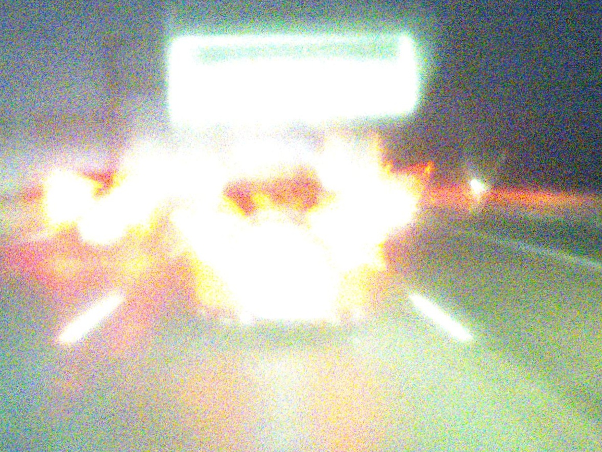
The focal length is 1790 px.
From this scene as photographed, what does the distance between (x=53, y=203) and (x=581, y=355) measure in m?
18.5

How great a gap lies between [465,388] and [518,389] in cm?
37

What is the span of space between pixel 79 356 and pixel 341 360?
7.10ft

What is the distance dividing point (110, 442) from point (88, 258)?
22881mm

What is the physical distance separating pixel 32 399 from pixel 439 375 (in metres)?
3.05

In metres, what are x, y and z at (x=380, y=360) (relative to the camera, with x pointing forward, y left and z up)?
(14.86, -0.66, -1.11)

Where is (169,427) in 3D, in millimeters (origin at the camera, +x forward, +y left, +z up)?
(10821, 799, -1210)

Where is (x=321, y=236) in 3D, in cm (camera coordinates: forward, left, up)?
(1503, -17, -9)

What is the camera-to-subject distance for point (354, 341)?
1504cm

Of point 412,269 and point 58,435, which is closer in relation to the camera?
point 58,435

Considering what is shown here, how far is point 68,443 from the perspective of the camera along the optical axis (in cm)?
999

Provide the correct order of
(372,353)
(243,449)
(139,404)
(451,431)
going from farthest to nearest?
1. (372,353)
2. (139,404)
3. (451,431)
4. (243,449)

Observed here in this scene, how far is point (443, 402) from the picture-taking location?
12.0 meters

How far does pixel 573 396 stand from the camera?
12.5 meters

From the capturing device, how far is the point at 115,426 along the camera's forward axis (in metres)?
10.9

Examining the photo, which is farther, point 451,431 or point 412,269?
point 412,269

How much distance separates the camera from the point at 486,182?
79232 mm

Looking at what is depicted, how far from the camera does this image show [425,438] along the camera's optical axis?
10.4 m

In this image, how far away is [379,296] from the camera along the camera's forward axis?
15.1 metres

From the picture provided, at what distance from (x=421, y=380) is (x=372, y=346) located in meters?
1.44

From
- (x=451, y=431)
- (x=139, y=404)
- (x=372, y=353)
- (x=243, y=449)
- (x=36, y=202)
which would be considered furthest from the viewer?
(x=36, y=202)

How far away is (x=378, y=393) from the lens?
12.6 meters
